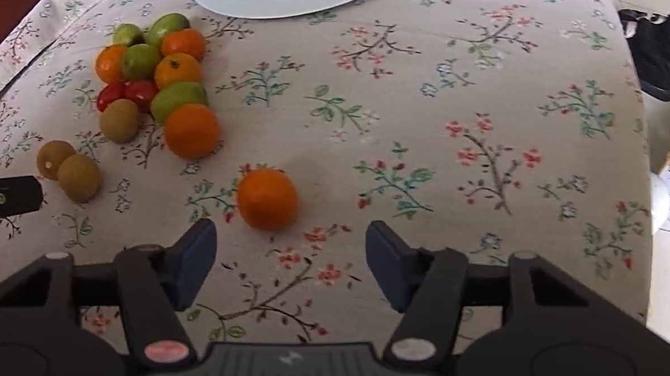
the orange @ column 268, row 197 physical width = 2.8cm
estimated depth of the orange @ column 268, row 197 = 18.6cm
